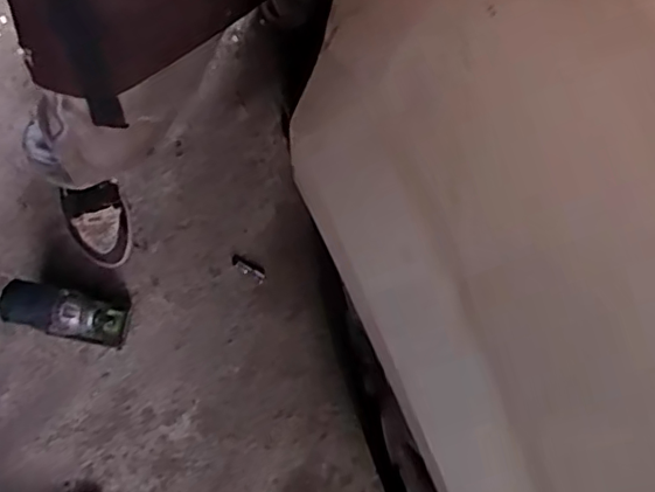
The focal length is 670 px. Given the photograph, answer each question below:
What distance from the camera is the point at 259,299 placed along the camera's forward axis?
45.31 inches

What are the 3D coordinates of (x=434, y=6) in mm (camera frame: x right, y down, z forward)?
(58, -129, 361)

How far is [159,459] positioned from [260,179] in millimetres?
494

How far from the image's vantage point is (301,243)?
1152 millimetres

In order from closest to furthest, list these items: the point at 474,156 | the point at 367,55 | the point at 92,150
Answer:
the point at 474,156
the point at 367,55
the point at 92,150

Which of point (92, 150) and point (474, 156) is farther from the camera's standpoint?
point (92, 150)

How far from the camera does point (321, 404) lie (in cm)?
111.5

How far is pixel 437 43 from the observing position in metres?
0.364

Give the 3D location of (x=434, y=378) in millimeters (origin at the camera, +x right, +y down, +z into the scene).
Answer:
(62, 76, 398)

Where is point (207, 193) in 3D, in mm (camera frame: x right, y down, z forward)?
(-212, -93, 1175)

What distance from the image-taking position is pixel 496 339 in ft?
1.166

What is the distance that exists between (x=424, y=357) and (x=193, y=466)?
800mm

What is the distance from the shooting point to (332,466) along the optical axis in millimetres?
1105

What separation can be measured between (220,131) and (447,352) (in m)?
0.914

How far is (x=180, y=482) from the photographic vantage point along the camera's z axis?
3.565 feet

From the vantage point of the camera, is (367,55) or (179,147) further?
(179,147)

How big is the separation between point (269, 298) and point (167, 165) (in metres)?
0.301

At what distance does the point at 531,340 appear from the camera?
1.105ft

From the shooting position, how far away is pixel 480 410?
0.372 meters

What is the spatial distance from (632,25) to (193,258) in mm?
972

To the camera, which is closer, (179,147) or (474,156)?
(474,156)

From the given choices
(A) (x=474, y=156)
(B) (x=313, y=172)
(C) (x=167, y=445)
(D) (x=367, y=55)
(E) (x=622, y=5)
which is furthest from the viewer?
(C) (x=167, y=445)

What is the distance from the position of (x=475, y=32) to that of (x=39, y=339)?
1.013 metres
